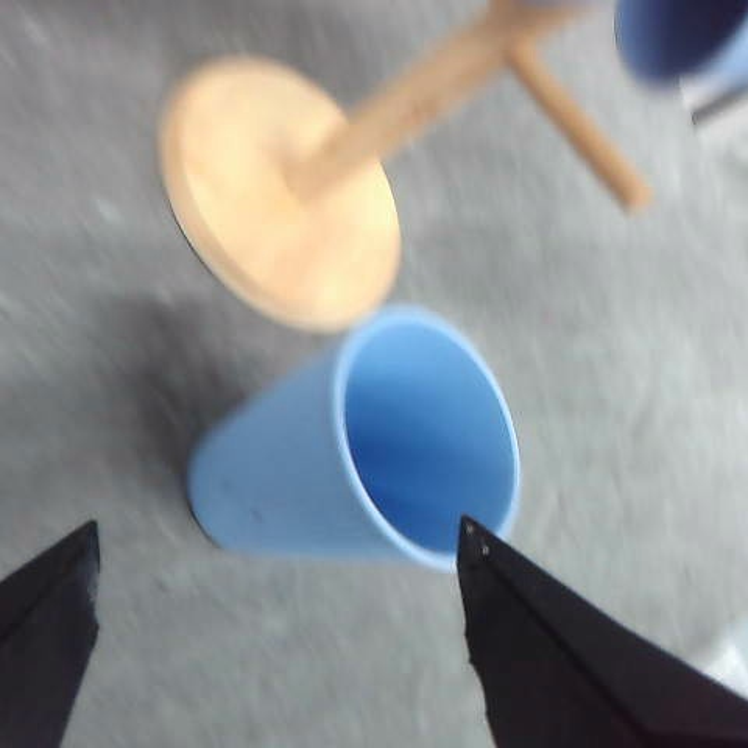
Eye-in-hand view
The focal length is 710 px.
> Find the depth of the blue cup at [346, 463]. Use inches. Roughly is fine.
approx. 8 inches
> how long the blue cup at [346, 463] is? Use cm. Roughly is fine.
approx. 11 centimeters
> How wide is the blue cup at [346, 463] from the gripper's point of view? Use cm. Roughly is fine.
approx. 8 centimeters
